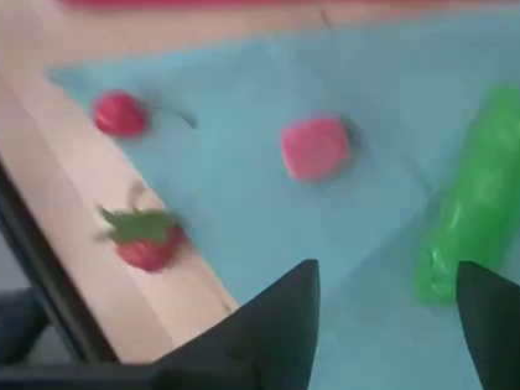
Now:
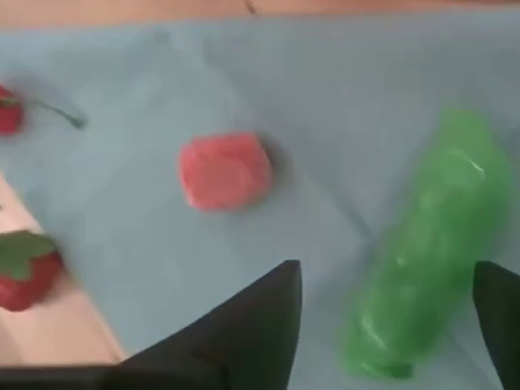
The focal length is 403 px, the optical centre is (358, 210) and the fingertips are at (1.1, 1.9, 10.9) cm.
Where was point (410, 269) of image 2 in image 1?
[468, 212]
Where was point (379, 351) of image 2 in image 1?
[445, 274]
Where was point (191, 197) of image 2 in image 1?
[291, 170]
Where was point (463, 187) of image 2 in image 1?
[506, 147]
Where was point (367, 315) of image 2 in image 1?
[436, 248]
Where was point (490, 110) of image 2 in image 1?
out of view
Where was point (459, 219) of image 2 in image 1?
[503, 173]
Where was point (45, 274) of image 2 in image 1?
[173, 241]
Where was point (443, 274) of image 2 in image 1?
[496, 216]
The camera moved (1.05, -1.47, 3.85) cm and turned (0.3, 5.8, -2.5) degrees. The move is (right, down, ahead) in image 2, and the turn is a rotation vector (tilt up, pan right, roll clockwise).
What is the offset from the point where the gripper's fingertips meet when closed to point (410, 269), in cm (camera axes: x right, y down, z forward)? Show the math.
In image 1: (468, 212)
Lens distortion: small
Without the rotation = (468, 212) rotated by (-0.3, -5.8, 2.5) degrees = (425, 218)
Parallax in y = 218 - 269 = -51 px
Pixels from centre = 218 - 210 = 8 px
Depth = (focal length × move down - pixels from centre × move ahead) / parallax = (403 × (-1.47) - 8 × 3.85) / (-51) = (-592.41 - 30.8) / (-51) = -623.21 / (-51) = 12.2 cm
Right of the camera = (x - centre x) × depth / focal length = (410 - 358) × 12.2 / 403 = 1.6 cm
Down from the camera = (y - centre y) × depth / focal length = (269 - 210) × 12.2 / 403 = 1.8 cm
From the fingertips = (right, down, depth) - fingertips = (1.6, 1.8, 12.2) - (1.1, 1.9, 10.9) = (0.5, -0.1, 1.3) cm
Between the fingers? maybe
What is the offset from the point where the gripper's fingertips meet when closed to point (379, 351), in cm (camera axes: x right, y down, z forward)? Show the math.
In image 1: (445, 274)
Lens distortion: small
Without the rotation = (445, 274) rotated by (-0.3, -5.8, 2.5) degrees = (400, 278)
Parallax in y = 278 - 351 = -73 px
Pixels from centre = 278 - 210 = 68 px
Depth = (focal length × move down - pixels from centre × move ahead) / parallax = (403 × (-1.47) - 68 × 3.85) / (-73) = (-592.41 - 261.8) / (-73) = -854.21 / (-73) = 11.7 cm
Right of the camera = (x - centre x) × depth / focal length = (379 - 358) × 11.7 / 403 = 0.6 cm
Down from the camera = (y - centre y) × depth / focal length = (351 - 210) × 11.7 / 403 = 4.1 cm
From the fingertips = (right, down, depth) - fingertips = (0.6, 4.1, 11.7) - (1.1, 1.9, 10.9) = (-0.5, 2.2, 0.8) cm
Between the fingers? no
